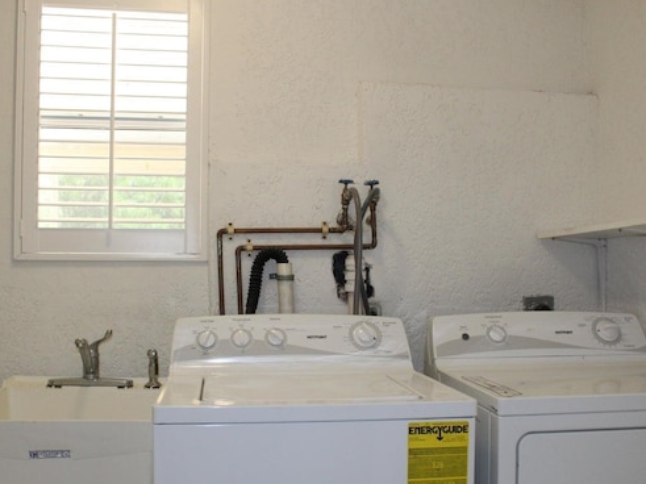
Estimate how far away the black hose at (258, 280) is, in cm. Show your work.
Endpoints: (284, 251), (245, 312)
True size ≈ 26.9 cm
Size in pixels = √((284 - 245)² + (312 - 251)²) = 72 px
Focal length ≈ 520 px
Depth = focal length · true size / size in pixels = 520 · 26.9 / 72 = 194.3 cm
